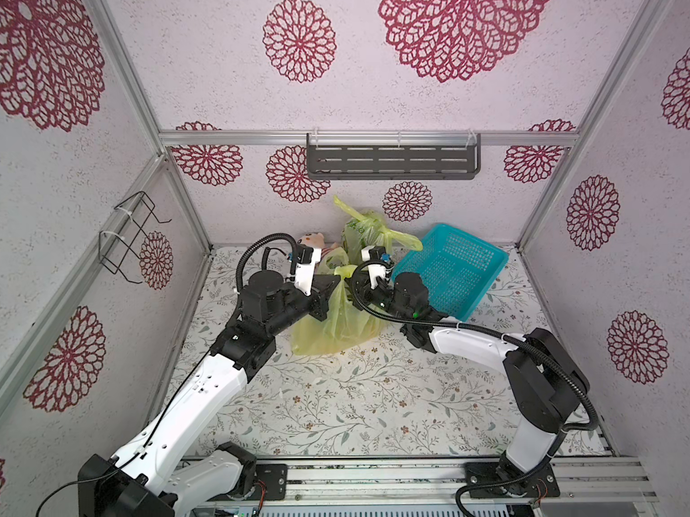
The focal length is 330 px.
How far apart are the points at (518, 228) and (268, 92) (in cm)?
96.3
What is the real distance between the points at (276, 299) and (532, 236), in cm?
105.3
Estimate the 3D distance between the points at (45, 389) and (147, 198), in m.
0.48
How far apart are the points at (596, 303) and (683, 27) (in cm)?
63.3
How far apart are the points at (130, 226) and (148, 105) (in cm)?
33.1
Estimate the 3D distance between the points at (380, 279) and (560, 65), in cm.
69.7
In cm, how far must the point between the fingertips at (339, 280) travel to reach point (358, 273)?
7.0
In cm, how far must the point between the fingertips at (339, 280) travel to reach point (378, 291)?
9.5
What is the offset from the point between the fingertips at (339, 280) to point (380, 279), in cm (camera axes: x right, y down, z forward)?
9.1, -0.2, 2.9
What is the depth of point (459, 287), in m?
1.12
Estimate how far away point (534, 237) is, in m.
1.22
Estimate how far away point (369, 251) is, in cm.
72.4
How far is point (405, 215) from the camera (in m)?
1.20
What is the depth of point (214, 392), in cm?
47.4
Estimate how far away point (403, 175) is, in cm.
95.4
